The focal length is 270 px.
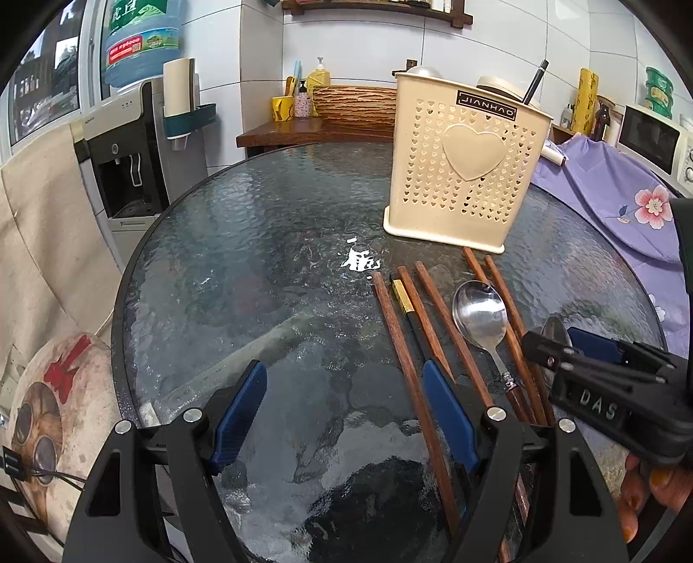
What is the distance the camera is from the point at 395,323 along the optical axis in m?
0.17

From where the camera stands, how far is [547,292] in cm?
20.8

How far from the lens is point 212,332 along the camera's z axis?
0.17 metres

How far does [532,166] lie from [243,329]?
0.27 m

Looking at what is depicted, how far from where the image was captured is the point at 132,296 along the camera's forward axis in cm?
18.3

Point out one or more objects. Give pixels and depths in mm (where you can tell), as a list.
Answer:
- water dispenser (130, 152)
- cream perforated utensil holder (464, 173): 198 mm
- round glass table (269, 243)
- cushioned chair (76, 422)
- round steel spoon (480, 314): 160 mm

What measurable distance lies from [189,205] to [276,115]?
0.79m

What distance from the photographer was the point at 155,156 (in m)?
0.52

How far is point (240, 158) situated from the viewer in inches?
30.49

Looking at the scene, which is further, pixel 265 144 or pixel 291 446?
pixel 265 144

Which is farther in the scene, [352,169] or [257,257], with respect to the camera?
[352,169]

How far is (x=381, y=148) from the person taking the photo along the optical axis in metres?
0.53

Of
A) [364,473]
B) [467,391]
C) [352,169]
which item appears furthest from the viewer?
[352,169]

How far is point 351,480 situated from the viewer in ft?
0.34

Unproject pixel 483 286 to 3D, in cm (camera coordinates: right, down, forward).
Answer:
(9.9, -0.3, 17.4)

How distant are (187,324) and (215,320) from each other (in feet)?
0.07

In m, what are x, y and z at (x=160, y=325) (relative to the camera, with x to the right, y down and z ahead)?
(-0.141, 0.026, 0.165)

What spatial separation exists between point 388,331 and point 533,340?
10.0cm
